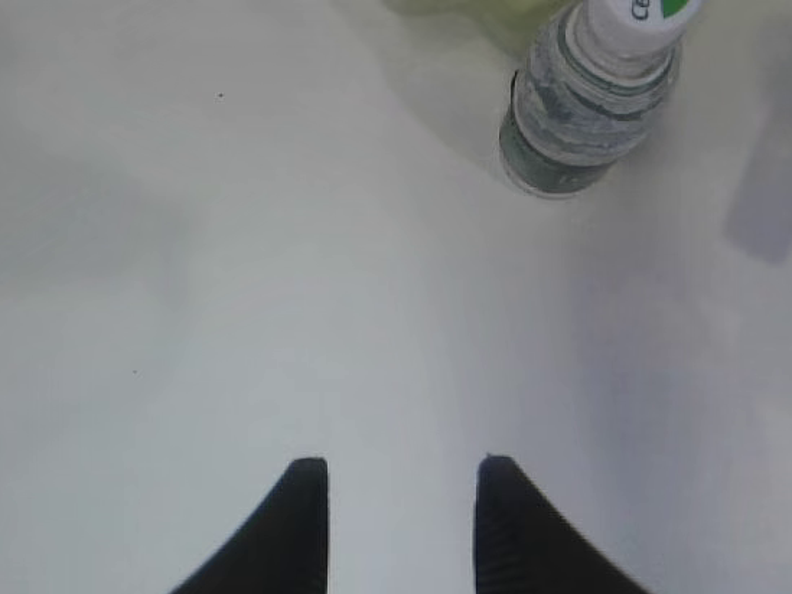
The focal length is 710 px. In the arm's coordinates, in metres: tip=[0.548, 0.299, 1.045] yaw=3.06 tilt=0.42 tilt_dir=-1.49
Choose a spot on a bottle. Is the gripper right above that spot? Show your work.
Bottle: pixel (593, 85)
Going straight down, the gripper lands at: (427, 410)
Gap right in the picture ≈ 0.059 m
Gap up in the picture ≈ 0.125 m
Picture right, in the arm's axes = (cos(yaw), sin(yaw)) = (cos(3.06), sin(3.06)) = (-0.997, 0.082)
Picture up, in the arm's axes = (-sin(yaw), cos(yaw)) = (-0.082, -0.997)
Move = gap right × picture right + gap up × picture up = 0.059 × (-0.997, 0.082) + 0.125 × (-0.082, -0.997) = (-0.069, -0.120) m
New position = tip + move = (0.548, 0.299) + (-0.069, -0.120) = (0.479, 0.179) m
Length of the move = √((-0.069)² + (-0.120)²) = 0.138 m
Lined up (within 0.02 m)? 0.138 ≥ 0.02, so no
